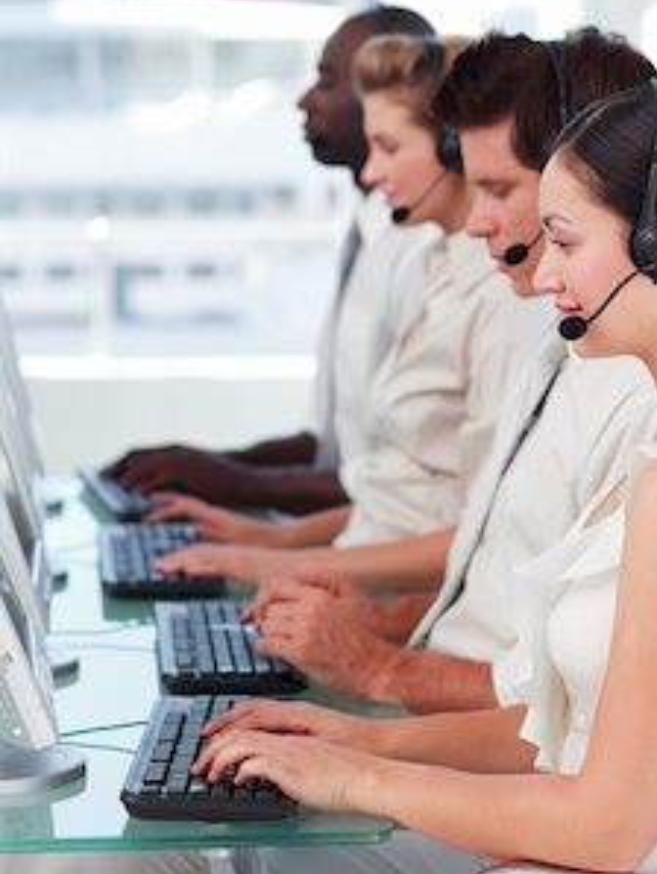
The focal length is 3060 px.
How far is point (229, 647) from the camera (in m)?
3.006
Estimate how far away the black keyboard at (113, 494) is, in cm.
436.3
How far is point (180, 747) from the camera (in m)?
2.375
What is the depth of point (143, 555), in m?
3.691
